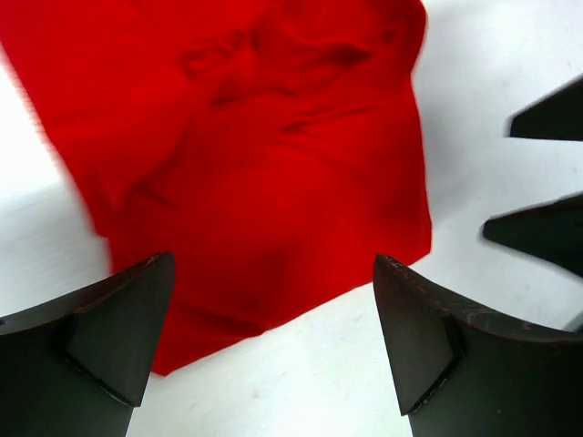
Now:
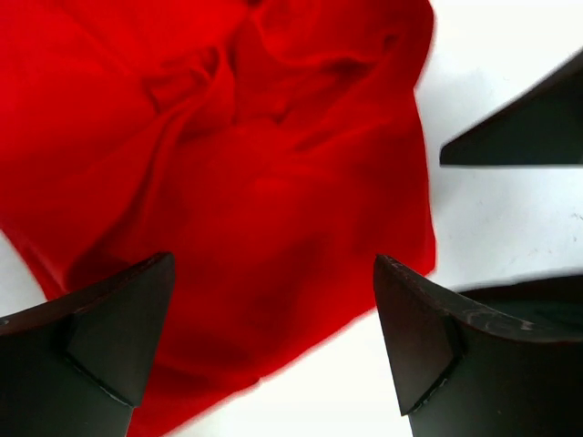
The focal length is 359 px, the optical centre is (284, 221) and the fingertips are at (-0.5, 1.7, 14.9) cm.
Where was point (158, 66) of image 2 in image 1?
[194, 43]
